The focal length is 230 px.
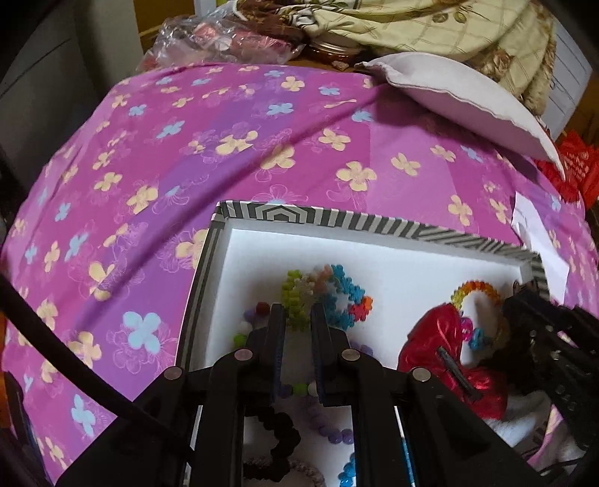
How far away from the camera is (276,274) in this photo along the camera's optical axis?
0.167 m

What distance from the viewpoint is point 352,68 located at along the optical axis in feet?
1.531

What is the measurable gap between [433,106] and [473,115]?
64 millimetres

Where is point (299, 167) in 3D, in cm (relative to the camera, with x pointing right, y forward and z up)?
(-0.1, 22.1, 8.5)

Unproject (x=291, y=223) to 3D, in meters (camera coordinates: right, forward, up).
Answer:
(-0.006, 0.167, 0.021)

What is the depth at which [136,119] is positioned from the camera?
265 millimetres

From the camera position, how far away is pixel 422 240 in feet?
0.547

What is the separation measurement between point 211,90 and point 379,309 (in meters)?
0.408

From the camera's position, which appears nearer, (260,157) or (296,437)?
(296,437)

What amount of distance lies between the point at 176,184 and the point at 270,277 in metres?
0.138

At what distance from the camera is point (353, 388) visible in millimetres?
68

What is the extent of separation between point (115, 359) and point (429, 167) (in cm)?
38.5

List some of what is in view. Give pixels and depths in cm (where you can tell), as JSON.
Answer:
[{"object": "white tray", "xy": [374, 259], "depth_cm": 17.6}, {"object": "flower-bead bracelet", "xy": [325, 295]}]

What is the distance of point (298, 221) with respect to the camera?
0.165 m

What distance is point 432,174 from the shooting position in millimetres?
236

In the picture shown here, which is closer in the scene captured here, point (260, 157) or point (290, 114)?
point (260, 157)

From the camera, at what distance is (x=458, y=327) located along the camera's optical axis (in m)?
0.140

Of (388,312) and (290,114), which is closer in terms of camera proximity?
(388,312)
